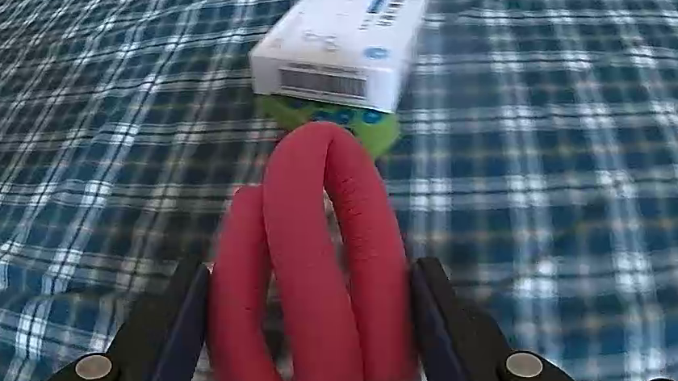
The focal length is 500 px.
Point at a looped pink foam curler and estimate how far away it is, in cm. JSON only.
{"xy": [348, 336], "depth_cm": 9.8}
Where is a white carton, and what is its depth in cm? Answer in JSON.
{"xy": [343, 48], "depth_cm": 20.3}
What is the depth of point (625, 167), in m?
0.17
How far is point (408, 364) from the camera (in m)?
0.10
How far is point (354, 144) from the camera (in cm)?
13.2
